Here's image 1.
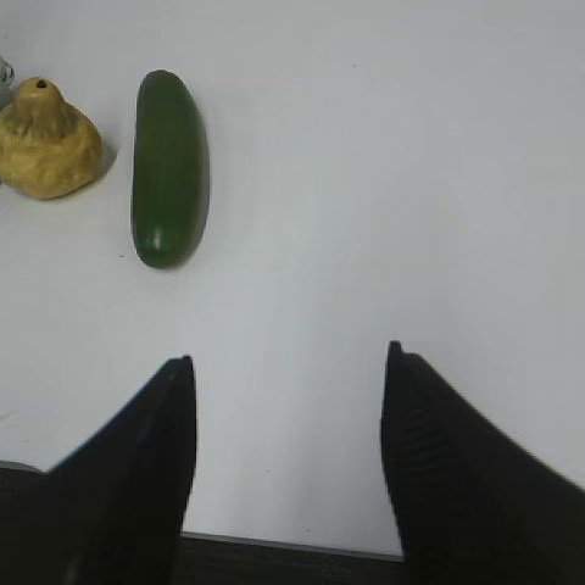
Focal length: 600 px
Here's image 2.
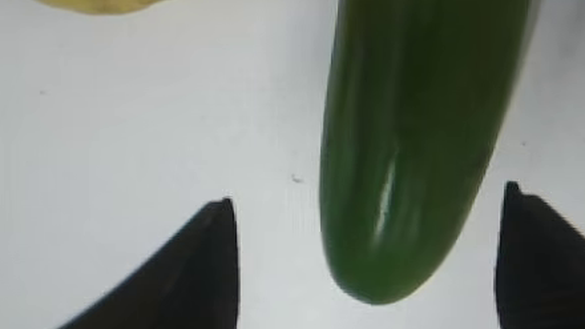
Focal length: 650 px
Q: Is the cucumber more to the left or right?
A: Right
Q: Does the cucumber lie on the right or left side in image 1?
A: Left
